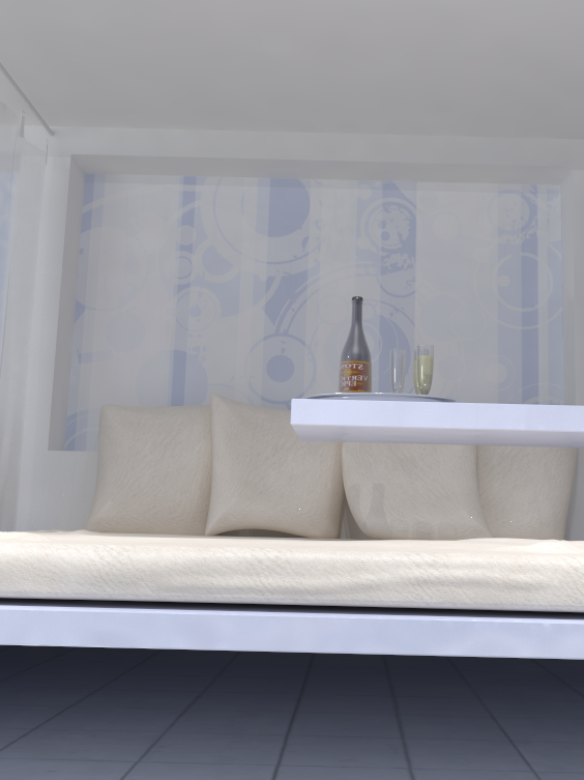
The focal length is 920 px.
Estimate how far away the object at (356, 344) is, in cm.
252.5
